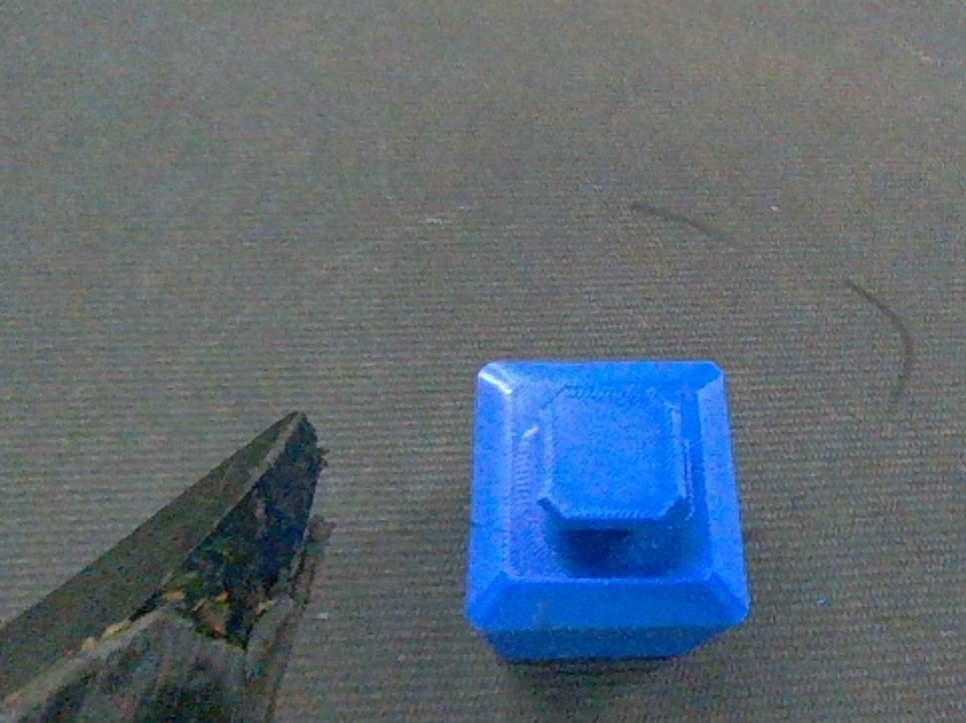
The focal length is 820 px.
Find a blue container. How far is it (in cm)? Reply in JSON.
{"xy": [607, 535], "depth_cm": 12.8}
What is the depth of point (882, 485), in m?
0.213
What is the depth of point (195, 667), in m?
0.073
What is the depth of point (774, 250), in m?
0.254
